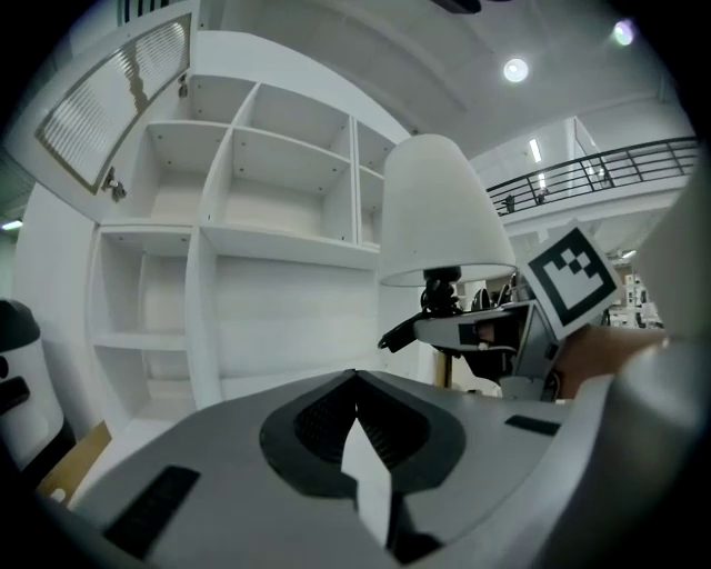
<question>Tell me the distance from the viewpoint to the point at x=372, y=428. In cm, please. Format: JSON</question>
<answer>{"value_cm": 8.5}</answer>
<question>Give me the depth of the point at x=252, y=400. In cm, please. Format: JSON</question>
<answer>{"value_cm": 6.4}</answer>
<question>I need to know: is the point at x=491, y=191 nearer the camera than the point at x=378, y=167 is? Format: JSON</question>
<answer>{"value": false}</answer>
<question>Which is farther from the spot the photo was taken from, the point at x=209, y=300 or the point at x=269, y=167? Format: JSON</question>
<answer>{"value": "point at x=269, y=167"}</answer>
<question>What's the range from the camera to the point at x=403, y=359 (cm)? Format: JSON</question>
<answer>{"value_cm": 71.6}</answer>
<question>For the log: distance between the point at x=378, y=167 and the point at x=252, y=400 (cm)? Format: JSON</question>
<answer>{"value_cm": 109.0}</answer>
